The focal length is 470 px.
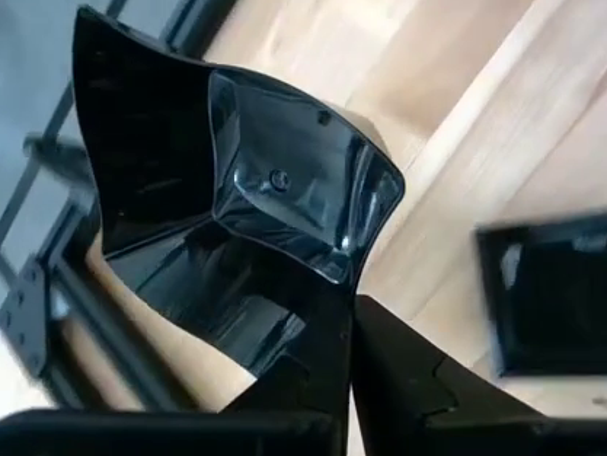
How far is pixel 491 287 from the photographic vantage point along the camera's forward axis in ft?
0.709

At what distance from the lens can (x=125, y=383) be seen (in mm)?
278

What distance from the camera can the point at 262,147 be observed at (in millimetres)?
127

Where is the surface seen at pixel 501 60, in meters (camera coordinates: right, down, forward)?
(0.089, -0.076, 0.216)

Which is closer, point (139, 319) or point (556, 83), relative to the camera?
point (556, 83)

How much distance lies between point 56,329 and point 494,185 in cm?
26.9

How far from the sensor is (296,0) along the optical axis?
26.2 centimetres

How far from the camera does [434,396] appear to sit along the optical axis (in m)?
0.062

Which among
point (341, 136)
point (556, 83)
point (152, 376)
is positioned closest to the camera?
point (341, 136)

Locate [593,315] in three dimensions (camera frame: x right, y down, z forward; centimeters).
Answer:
(12.0, 3.6, 19.7)

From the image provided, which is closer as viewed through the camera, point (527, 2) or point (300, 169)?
point (300, 169)

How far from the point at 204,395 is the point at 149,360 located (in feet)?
0.132

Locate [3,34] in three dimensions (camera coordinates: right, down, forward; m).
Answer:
(-1.168, -0.753, 1.798)

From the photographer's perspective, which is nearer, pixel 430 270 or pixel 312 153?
pixel 312 153

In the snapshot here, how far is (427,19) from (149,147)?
0.165 meters

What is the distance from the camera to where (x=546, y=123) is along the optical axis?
20.8 centimetres

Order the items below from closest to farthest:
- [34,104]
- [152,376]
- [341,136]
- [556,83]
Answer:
[341,136] → [556,83] → [152,376] → [34,104]

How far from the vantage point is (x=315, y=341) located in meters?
0.080

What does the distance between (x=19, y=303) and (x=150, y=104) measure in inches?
9.32

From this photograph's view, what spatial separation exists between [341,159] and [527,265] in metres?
0.131

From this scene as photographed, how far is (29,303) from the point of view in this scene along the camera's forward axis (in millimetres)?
293

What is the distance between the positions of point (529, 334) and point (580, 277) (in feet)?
0.105

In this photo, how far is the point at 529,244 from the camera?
0.210m
